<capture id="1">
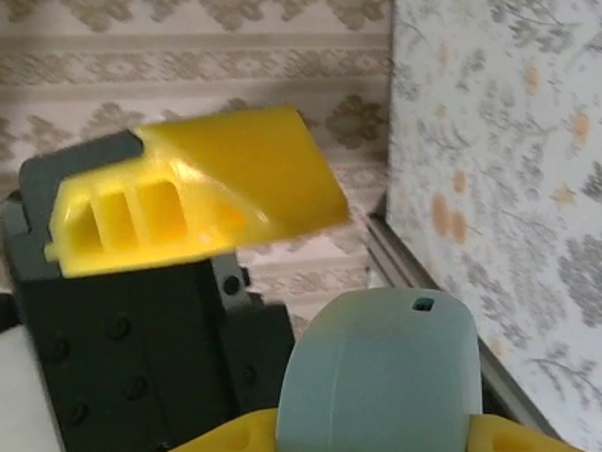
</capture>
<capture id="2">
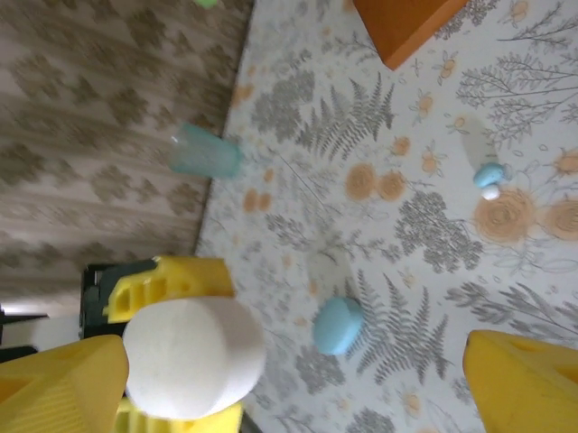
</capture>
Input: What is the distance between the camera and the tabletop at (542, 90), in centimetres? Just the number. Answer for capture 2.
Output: 25.2
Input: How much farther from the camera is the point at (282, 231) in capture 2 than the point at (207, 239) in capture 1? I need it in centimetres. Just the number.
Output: 35.3
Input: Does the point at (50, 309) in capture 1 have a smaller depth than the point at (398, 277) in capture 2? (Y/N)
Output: Y
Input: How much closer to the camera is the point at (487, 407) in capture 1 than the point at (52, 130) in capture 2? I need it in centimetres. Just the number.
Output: 10.4
